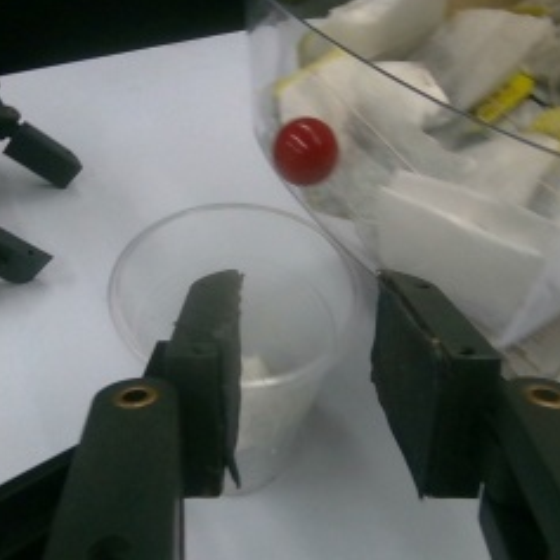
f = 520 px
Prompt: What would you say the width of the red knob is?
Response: Roughly 0.6 in.

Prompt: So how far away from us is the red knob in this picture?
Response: Roughly 5.0 in.

